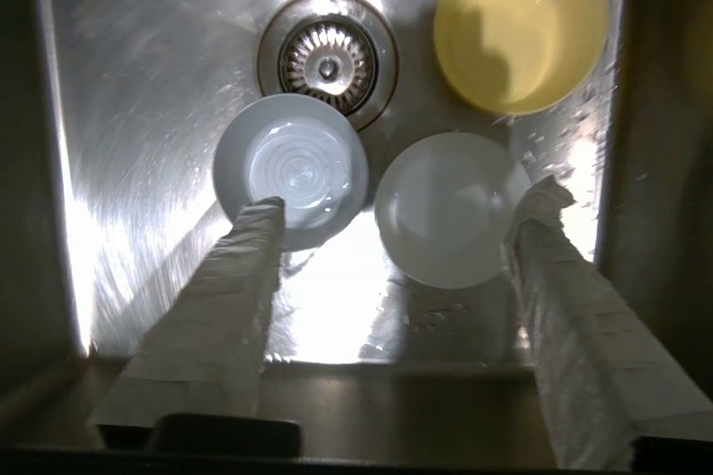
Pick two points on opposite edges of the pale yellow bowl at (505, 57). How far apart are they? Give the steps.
True size ≈ 12.1 cm
Edge pixels: (437, 57), (599, 57)
Apparent size = 599 - 437 = 162 px
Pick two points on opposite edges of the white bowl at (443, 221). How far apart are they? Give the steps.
True size ≈ 13.4 cm
Edge pixels: (424, 284), (470, 133)
Apparent size = sqrt((470 - 424)^2 + (284 - 133)^2) = 158 px
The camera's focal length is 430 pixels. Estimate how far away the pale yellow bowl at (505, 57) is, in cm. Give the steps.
Distance from the camera = focal length * true size / apparent size = 430 * 12.1 / 162 = 32.1 cm
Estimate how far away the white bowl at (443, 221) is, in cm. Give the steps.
Distance from the camera = focal length * true size / apparent size = 430 * 13.4 / 158 = 36.5 cm
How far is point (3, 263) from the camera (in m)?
0.331
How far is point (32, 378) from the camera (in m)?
0.359
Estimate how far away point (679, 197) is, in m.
0.282
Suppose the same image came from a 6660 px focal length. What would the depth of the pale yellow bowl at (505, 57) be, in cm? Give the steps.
Distance from the camera = focal length * true size / apparent size = 6660 * 12.1 / 162 = 497.4 cm
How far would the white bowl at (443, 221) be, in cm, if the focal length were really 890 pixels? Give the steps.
Distance from the camera = focal length * true size / apparent size = 890 * 13.4 / 158 = 75.5 cm
